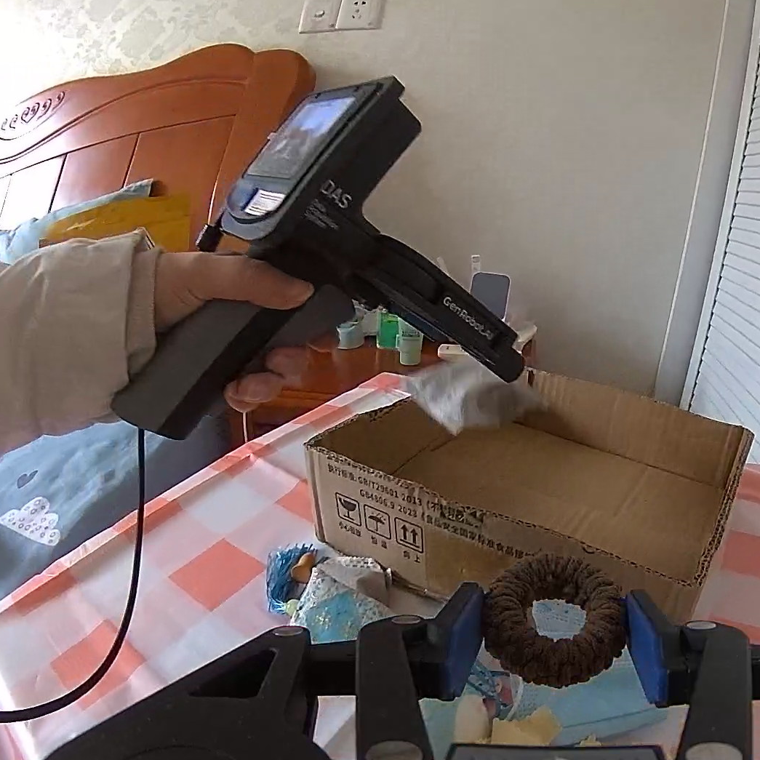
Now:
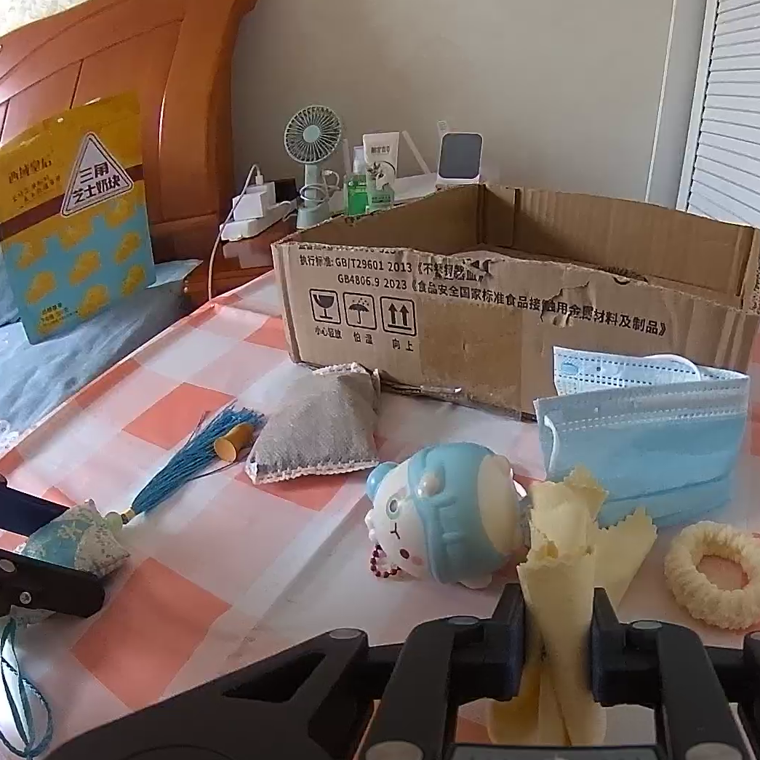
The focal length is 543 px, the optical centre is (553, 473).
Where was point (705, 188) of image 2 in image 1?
[720, 335]
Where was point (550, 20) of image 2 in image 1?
[585, 154]
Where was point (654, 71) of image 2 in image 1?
[681, 212]
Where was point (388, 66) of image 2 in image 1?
[428, 189]
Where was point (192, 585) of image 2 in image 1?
hidden
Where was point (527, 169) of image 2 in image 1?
[554, 304]
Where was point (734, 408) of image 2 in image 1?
hidden
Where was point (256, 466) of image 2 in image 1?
hidden
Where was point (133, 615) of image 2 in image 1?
hidden
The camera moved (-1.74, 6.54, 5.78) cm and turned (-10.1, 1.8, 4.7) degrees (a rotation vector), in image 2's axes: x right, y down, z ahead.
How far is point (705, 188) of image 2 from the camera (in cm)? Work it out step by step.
Match in image 1: (720, 335)
Lens distortion: too large to triangulate
Estimated depth ≈ 84.9 cm
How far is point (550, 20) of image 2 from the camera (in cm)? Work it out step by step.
Match in image 1: (585, 154)
Lens distortion: too large to triangulate
Estimated depth ≈ 73.7 cm
